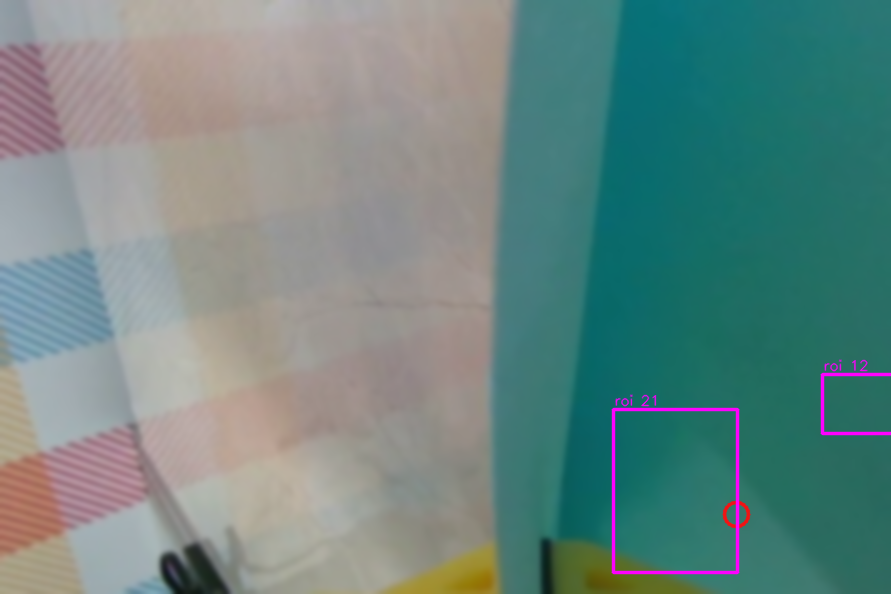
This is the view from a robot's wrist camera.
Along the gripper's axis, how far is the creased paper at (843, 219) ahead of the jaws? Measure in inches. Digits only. 0.4
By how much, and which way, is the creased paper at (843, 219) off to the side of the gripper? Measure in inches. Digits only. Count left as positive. -1.3
